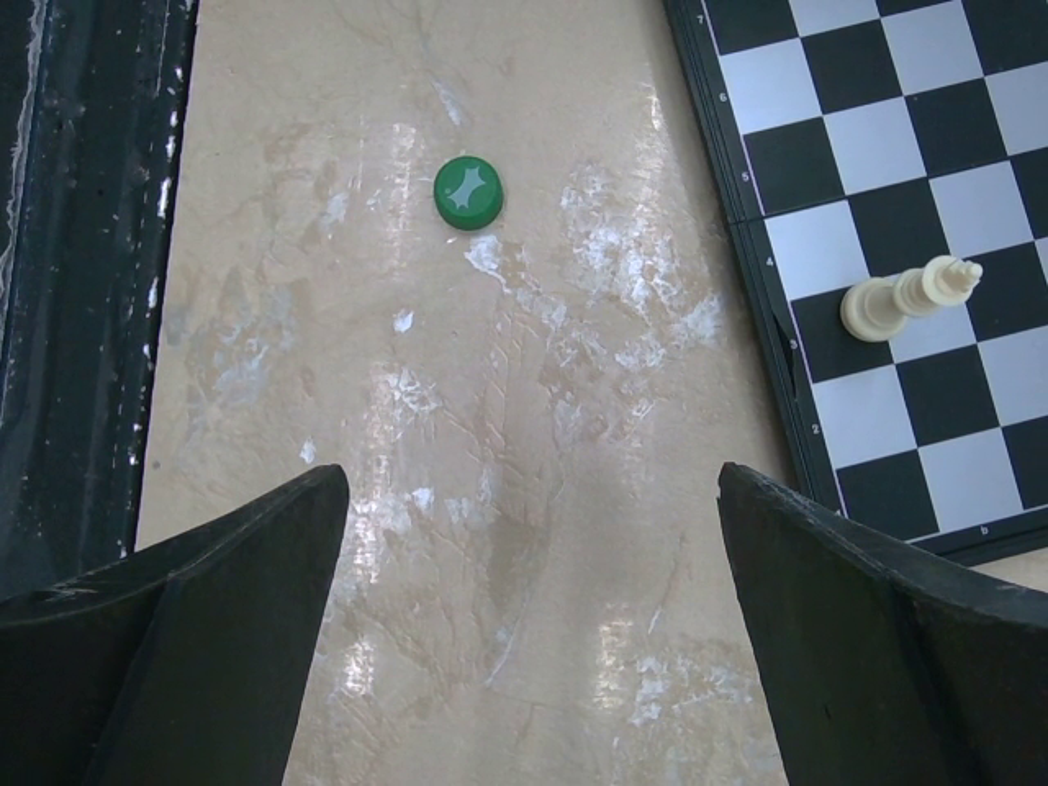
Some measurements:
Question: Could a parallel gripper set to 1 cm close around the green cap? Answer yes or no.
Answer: no

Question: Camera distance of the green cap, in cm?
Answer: 27.4 cm

